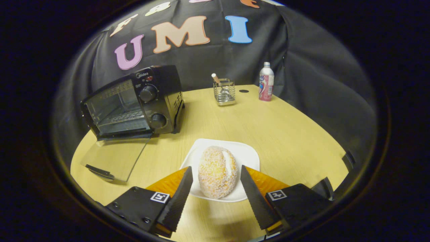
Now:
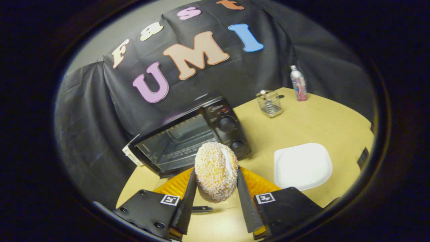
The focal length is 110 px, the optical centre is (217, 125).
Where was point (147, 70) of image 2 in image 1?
[131, 40]
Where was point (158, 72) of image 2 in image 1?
[139, 43]
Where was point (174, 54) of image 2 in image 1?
[159, 30]
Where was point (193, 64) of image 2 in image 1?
[171, 41]
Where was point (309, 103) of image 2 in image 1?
[270, 104]
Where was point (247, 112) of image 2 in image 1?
[202, 96]
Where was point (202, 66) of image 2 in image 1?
[178, 44]
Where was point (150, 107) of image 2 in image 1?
[119, 73]
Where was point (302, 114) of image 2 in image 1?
[255, 110]
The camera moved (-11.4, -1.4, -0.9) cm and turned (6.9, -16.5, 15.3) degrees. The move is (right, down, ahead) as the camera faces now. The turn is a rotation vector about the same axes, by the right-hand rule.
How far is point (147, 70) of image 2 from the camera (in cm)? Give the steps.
Match in image 1: (131, 40)
Lens distortion: too large to triangulate
Estimated depth ≈ 57.9 cm
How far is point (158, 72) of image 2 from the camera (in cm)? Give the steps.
Match in image 1: (139, 43)
Lens distortion: too large to triangulate
Estimated depth ≈ 59.0 cm
